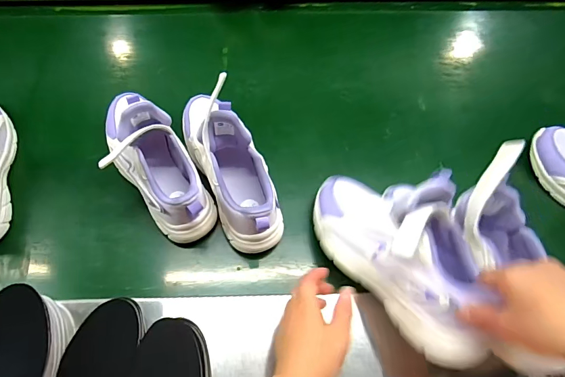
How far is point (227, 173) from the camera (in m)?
0.48
